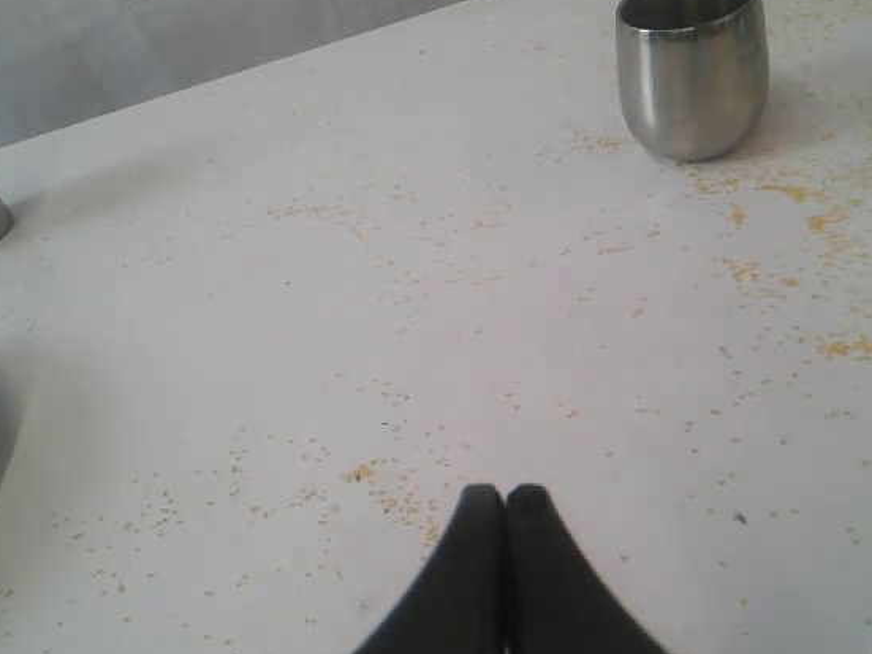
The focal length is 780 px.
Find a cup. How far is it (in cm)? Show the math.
Pixel: (693, 59)
Endpoints: (619, 75), (768, 75)
Span in the image = 768 − 619 = 149 px
Physical span ≈ 7.1 cm
Depth = focal length × physical span / span in the image = 780 × 7.1 / 149 = 37.2 cm
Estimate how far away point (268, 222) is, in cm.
47.8
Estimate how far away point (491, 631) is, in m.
0.08
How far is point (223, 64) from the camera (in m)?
0.76
